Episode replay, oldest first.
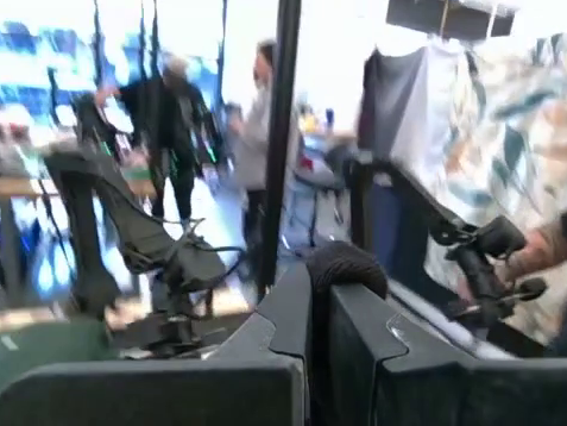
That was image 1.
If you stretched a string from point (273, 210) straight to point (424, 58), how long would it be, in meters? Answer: About 2.05 m.
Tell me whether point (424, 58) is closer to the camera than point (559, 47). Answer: Nope.
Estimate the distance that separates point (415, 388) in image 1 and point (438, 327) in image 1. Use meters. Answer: About 2.84 m.
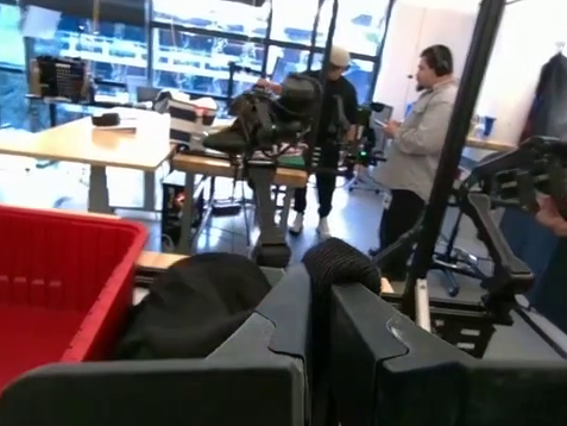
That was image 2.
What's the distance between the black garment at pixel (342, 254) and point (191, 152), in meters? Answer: About 2.13 m.
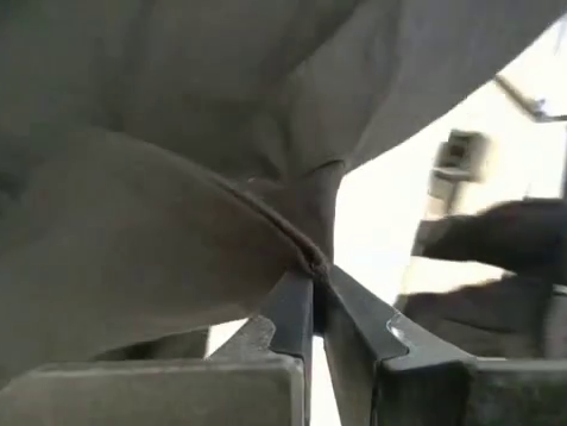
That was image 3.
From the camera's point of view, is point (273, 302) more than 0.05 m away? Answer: Yep.
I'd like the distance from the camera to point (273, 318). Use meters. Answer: About 0.07 m.
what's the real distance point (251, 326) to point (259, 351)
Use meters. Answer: About 0.01 m.
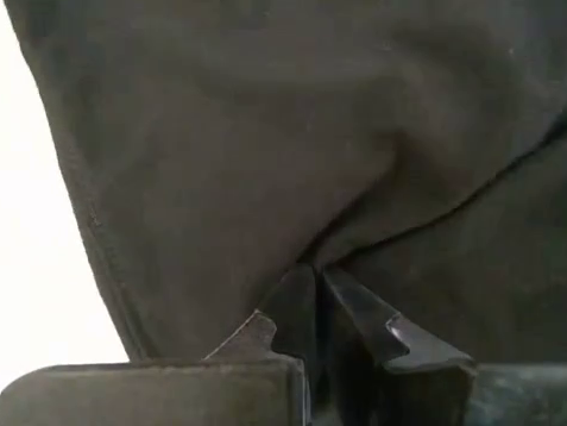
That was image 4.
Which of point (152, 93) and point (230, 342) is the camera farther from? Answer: Point (152, 93).
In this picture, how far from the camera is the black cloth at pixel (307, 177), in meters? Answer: About 0.11 m.
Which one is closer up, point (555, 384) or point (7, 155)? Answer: Point (555, 384).
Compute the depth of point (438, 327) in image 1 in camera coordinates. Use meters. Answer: About 2.58 m.
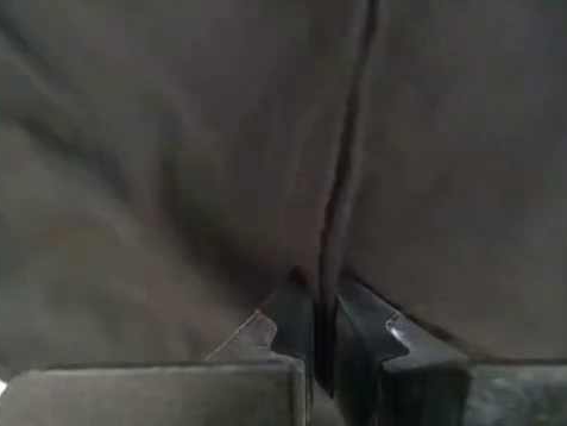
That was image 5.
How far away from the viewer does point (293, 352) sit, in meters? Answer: About 0.06 m.
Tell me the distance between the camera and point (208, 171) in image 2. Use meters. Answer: About 2.03 m.
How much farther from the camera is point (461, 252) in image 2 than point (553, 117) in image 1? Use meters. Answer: 1.50 m.
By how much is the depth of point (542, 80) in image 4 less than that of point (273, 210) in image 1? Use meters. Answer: 0.67 m.
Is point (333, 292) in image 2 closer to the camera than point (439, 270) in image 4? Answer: Yep.
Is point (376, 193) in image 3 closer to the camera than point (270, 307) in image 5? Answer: Nope.
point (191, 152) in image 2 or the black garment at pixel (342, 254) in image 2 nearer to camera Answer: The black garment at pixel (342, 254) in image 2.
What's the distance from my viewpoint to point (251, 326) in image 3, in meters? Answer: About 0.07 m.
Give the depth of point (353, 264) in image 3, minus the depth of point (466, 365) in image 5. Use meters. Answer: 0.32 m.
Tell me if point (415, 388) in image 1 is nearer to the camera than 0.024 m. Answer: Nope.
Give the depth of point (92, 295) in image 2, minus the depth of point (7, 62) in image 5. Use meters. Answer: 0.61 m.
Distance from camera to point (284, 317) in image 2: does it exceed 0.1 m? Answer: Nope.
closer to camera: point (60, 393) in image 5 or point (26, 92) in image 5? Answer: Point (60, 393) in image 5.
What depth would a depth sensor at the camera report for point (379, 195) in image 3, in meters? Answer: About 0.36 m.
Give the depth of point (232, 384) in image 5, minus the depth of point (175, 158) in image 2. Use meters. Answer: -2.03 m.
